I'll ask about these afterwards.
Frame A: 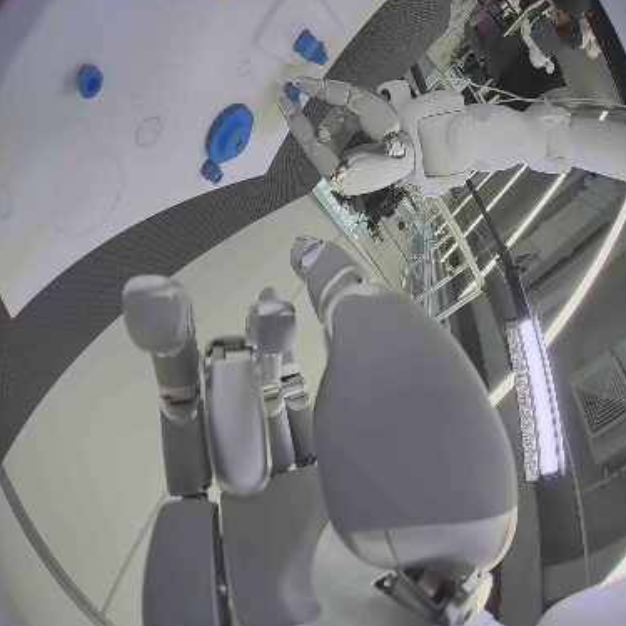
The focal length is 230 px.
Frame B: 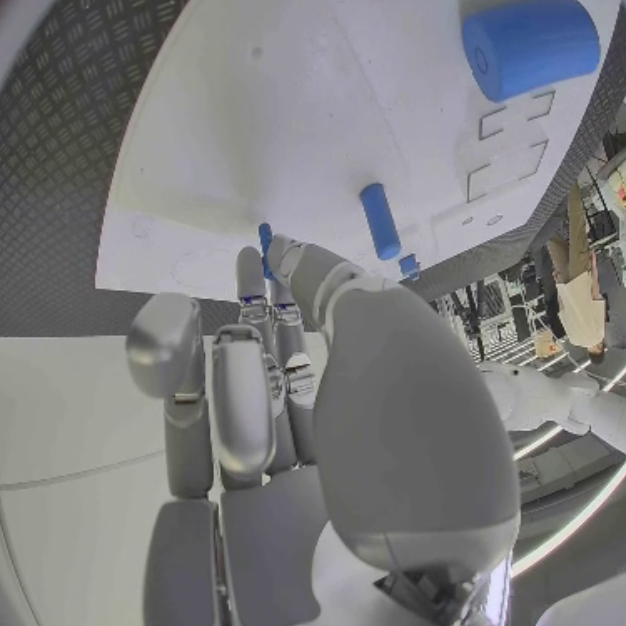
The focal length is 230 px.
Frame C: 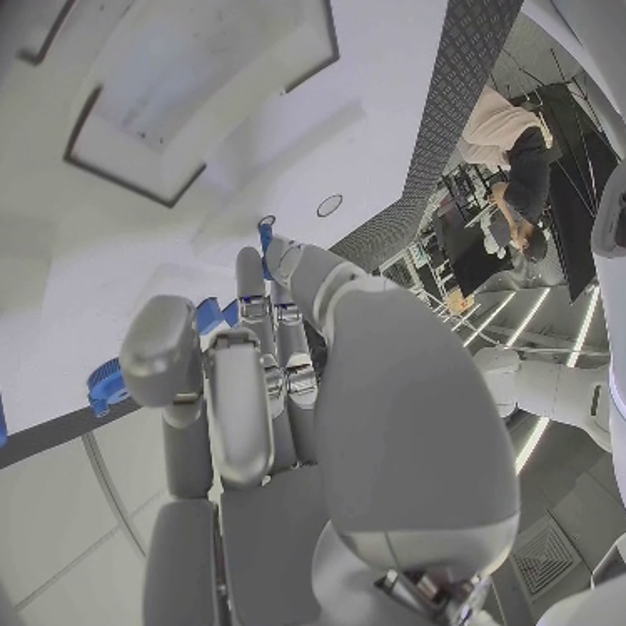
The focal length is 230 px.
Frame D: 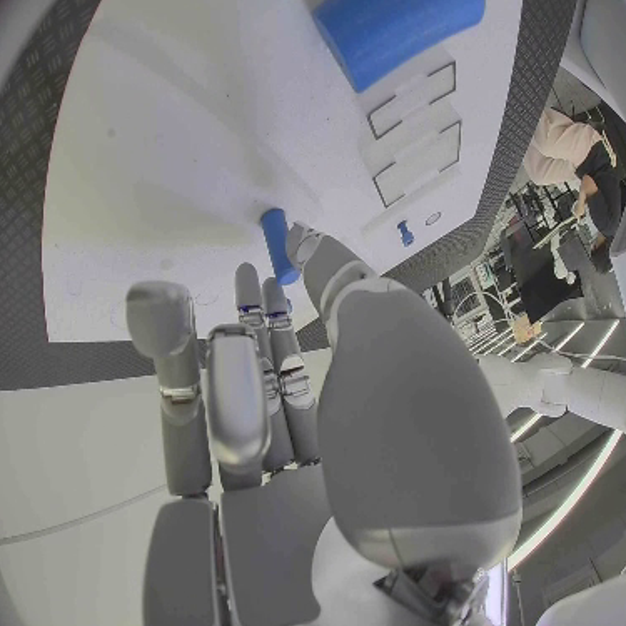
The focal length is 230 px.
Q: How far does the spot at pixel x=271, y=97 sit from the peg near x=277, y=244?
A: about 2.6 inches
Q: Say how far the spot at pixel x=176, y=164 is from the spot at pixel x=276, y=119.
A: about 2.2 inches
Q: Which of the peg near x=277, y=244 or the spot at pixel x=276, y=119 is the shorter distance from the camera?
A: the spot at pixel x=276, y=119
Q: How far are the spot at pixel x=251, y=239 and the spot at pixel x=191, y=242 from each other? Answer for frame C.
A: about 1.7 inches
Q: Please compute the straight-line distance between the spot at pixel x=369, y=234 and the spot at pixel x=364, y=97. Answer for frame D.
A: about 5.4 inches
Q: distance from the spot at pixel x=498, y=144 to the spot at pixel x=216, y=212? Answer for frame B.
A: about 7.6 inches
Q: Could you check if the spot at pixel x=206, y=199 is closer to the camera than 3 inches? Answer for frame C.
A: no
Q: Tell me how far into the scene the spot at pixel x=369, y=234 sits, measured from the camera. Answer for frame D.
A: about 9.2 inches
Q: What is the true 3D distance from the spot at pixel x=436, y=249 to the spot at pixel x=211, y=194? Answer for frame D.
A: about 15.0 inches
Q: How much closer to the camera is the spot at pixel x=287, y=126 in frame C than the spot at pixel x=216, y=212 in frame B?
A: 2.0 inches
